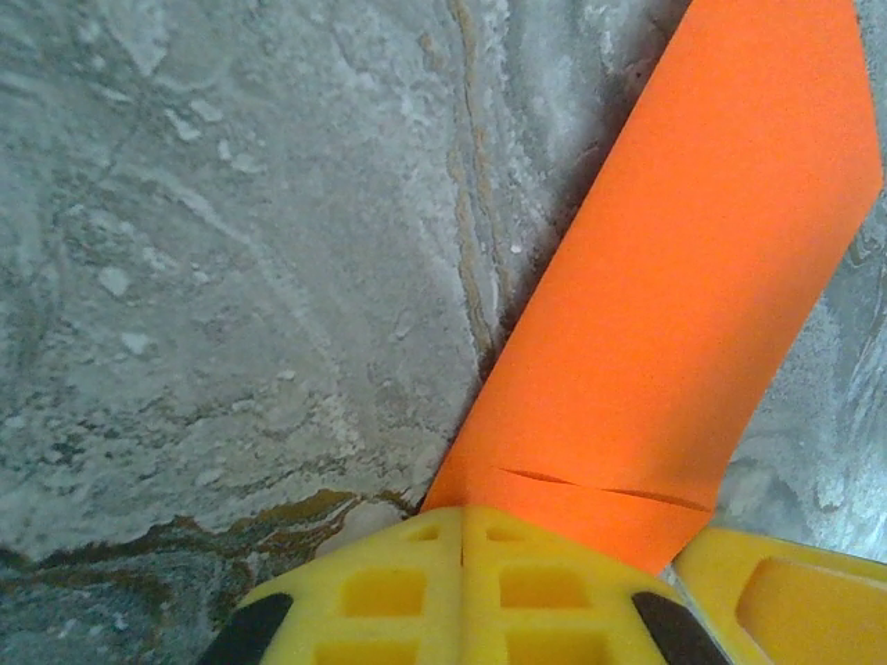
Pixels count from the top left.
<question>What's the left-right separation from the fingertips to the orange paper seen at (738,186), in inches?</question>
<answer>Best guess: 2.2 inches right.</answer>
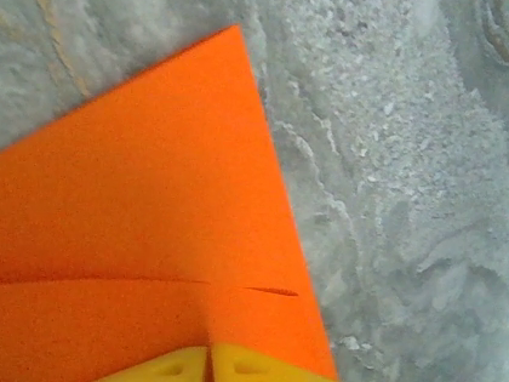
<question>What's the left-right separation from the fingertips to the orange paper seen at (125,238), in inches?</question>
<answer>Best guess: 0.5 inches left.</answer>
